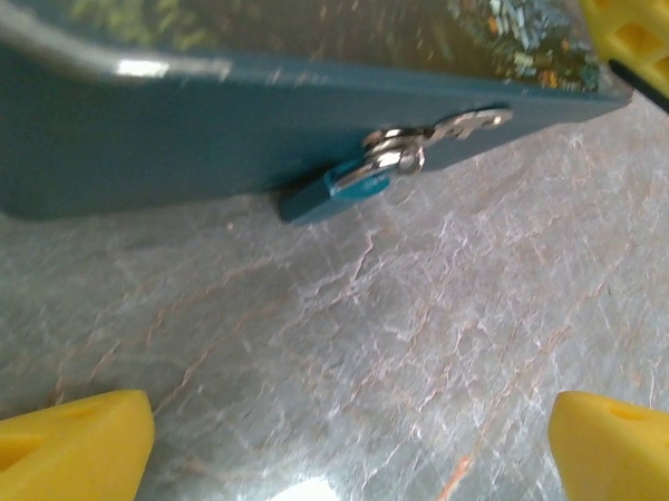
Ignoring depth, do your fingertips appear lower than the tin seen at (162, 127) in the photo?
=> Yes.
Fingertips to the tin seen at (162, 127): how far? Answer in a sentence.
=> The straight-line distance between the gripper tips and the tin seen at (162, 127) is 6.7 centimeters.
